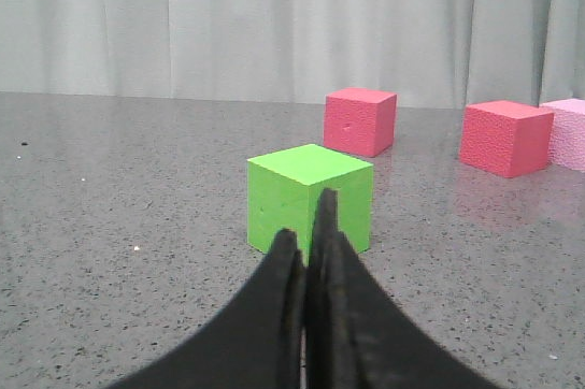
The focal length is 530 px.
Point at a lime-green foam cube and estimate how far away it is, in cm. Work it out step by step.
Location: (287, 179)
Edges: (248, 201), (371, 201)
Size in the image = 371 − 248 = 123 px
True size ≈ 8.1 cm
Depth = focal length × true size ÷ size in the image = 530 × 8.1 ÷ 123 = 34.9 cm
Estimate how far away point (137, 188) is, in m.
0.451
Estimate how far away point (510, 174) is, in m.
0.507
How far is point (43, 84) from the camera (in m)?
0.795
